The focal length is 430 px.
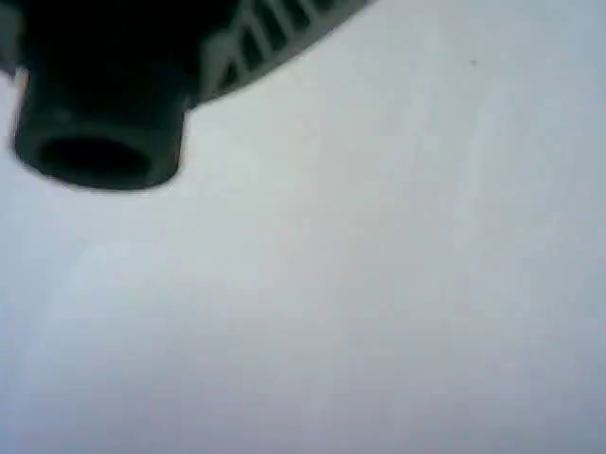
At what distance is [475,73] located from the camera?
7.41 inches

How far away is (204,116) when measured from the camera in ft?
0.646

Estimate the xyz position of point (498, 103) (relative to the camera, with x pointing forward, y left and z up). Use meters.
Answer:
(0.191, -0.082, 0.055)

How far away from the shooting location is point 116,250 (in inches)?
8.33

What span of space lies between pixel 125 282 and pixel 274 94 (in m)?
0.119

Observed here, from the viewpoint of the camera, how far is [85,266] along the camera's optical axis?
21.4 cm

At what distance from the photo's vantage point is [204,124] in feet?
0.648

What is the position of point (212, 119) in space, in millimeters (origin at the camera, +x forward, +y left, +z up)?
(197, 47, 50)

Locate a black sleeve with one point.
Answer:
(96,137)

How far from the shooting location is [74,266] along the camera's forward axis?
214 millimetres

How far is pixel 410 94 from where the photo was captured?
191mm

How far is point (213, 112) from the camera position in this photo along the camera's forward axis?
19.6cm
